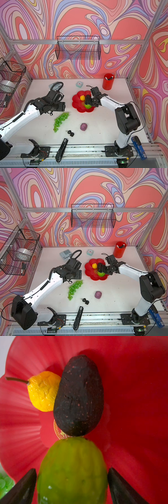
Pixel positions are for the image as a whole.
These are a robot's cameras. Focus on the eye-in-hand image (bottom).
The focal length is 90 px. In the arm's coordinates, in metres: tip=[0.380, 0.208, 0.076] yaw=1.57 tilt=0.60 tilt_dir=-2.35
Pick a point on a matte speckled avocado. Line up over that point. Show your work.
Matte speckled avocado: at (79, 397)
Spot straight below the gripper: (71, 473)
Offset right in the picture ≈ 0.008 m
Offset up in the picture ≈ 0.070 m
Picture right, in the arm's axes = (cos(yaw), sin(yaw)) = (cos(1.57), sin(1.57)) = (0.001, 1.000)
Picture up, in the arm's axes = (-sin(yaw), cos(yaw)) = (-1.000, 0.001)
Move = offset right * picture right + offset up * picture up = 0.008 * (0.001, 1.000) + 0.070 * (-1.000, 0.001) = (-0.070, 0.008) m
Target = tip + move = (0.380, 0.208) + (-0.070, 0.008) = (0.310, 0.216) m
Length of the move = sqrt((-0.070)^2 + 0.008^2) = 0.070 m
Lined up already (within 0.02 m)? 0.070 >= 0.02, so no
